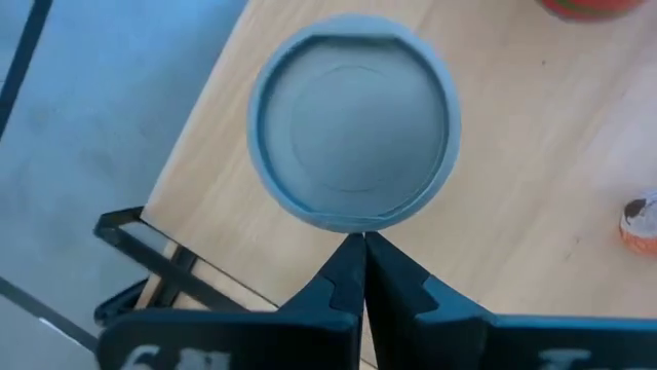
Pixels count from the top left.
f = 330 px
What's the z-distance of the silver-topped can at x=352, y=131 from the camera? 10.7 cm.
From this vantage point, how far off is the spot at x=21, y=102? 128.7 cm.
Which one is deeper in the image, the spot at x=514, y=143 or the spot at x=641, y=222? The spot at x=641, y=222.
